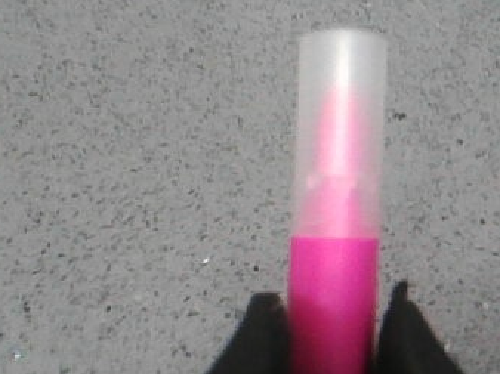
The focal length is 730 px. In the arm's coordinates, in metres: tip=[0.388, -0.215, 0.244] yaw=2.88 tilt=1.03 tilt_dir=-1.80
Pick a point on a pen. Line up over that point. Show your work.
Pen: at (336, 308)
Spot straight below the gripper: (334, 352)
Gap right in the picture ≈ 0.001 m
Gap up in the picture ≈ -0.001 m
Picture right, in the arm's axes = (cos(yaw), sin(yaw)) = (cos(2.88), sin(2.88)) = (-0.966, 0.259)
Picture up, in the arm's axes = (-sin(yaw), cos(yaw)) = (-0.259, -0.966)
Move = gap right * picture right + gap up * picture up = 0.001 * (-0.966, 0.259) + (-0.001) * (-0.259, -0.966) = (-0.001, 0.001) m
Target = tip + move = (0.388, -0.215) + (-0.001, 0.001) = (0.387, -0.214) m
Length of the move = sqrt((-0.001)^2 + 0.001^2) = 0.001 m
Lined up to begin with (within 0.02 m)? 0.001 < 0.02, so yes
